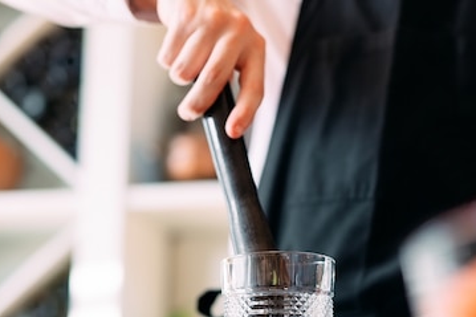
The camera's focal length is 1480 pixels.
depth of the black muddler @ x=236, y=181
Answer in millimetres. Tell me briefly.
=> The black muddler @ x=236, y=181 is at a depth of 1038 mm.
